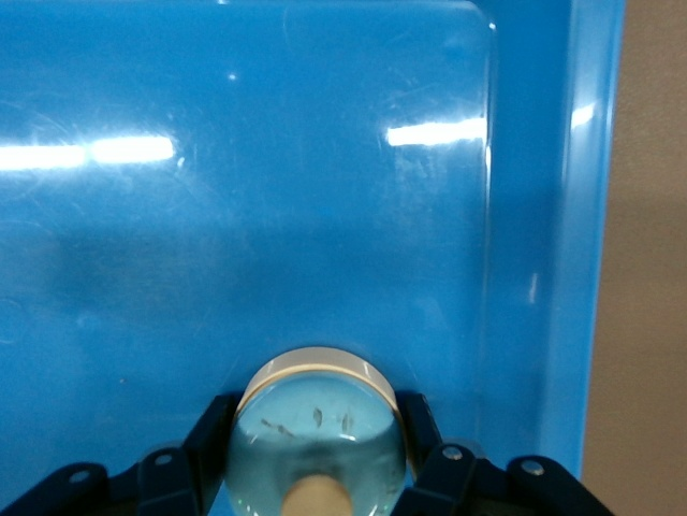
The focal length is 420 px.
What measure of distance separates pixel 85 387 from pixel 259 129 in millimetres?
114

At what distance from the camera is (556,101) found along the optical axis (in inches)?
4.52

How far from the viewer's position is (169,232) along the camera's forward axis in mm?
144

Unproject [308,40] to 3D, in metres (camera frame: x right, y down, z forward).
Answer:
(-0.012, -0.071, 0.134)

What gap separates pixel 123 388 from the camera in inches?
6.02

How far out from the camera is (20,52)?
133 millimetres

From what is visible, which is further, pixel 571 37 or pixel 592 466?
pixel 592 466

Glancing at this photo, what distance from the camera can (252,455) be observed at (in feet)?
0.401

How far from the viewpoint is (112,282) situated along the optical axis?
0.146 m

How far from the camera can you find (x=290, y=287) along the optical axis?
14.7 cm

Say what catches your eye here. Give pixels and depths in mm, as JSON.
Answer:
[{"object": "blue bell", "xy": [317, 429], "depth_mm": 122}]

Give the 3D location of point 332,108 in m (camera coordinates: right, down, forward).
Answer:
(-0.005, -0.050, 0.137)

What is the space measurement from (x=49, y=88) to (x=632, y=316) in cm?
21.9

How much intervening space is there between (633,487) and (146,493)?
0.589 feet

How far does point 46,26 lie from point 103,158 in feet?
0.143

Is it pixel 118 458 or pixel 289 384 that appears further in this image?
pixel 118 458

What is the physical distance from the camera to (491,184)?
140mm

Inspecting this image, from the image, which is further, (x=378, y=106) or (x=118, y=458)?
(x=118, y=458)
